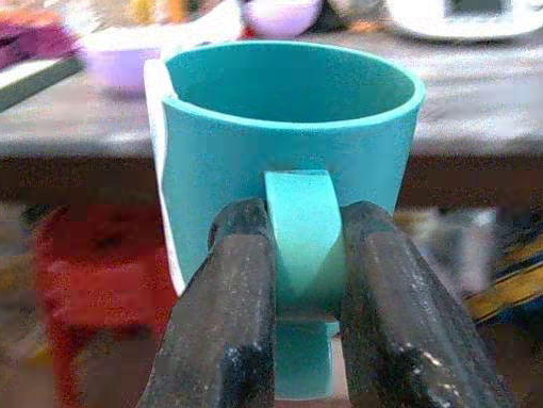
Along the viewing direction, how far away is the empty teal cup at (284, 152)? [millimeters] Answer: Approx. 96mm
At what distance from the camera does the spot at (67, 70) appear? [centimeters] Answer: Approx. 68.1cm
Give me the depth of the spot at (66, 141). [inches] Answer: Approx. 16.2in
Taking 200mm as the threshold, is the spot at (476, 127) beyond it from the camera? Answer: Yes
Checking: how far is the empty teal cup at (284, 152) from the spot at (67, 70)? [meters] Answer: Approx. 0.701m
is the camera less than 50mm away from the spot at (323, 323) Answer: No
